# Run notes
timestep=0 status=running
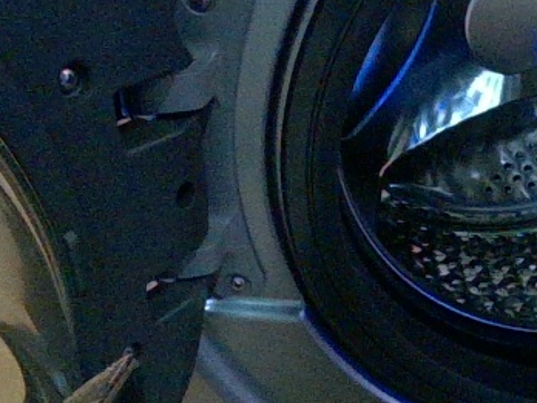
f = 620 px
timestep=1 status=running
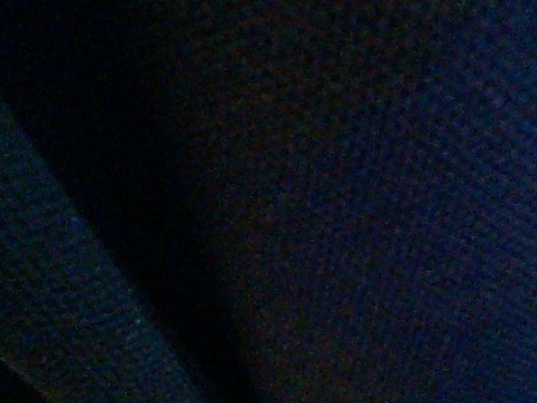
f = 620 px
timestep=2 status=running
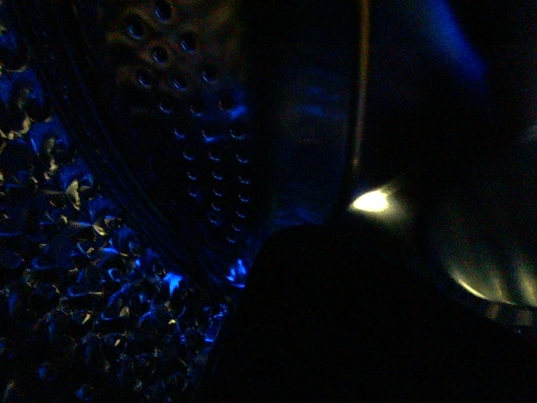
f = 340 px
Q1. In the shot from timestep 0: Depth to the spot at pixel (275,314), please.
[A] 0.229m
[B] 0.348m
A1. [B]

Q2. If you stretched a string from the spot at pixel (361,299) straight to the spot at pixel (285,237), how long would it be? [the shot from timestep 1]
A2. 0.010m

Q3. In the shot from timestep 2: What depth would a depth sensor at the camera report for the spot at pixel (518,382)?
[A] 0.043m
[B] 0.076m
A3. [B]

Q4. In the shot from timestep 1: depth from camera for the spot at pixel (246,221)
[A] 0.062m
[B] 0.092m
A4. [A]

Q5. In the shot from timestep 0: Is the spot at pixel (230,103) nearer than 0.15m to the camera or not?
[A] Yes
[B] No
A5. [B]

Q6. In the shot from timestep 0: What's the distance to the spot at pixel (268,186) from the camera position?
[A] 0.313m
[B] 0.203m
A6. [A]

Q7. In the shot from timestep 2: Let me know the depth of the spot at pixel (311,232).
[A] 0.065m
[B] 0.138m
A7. [A]

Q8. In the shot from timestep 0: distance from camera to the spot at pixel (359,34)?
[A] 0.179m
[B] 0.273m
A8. [B]

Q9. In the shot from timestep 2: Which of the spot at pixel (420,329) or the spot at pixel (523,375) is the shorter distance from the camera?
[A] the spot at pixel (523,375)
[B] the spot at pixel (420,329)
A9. [B]

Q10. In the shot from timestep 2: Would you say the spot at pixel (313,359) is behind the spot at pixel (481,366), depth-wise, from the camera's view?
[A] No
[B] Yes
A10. [A]

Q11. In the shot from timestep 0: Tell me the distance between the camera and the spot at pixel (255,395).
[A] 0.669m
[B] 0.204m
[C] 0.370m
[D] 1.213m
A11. [C]

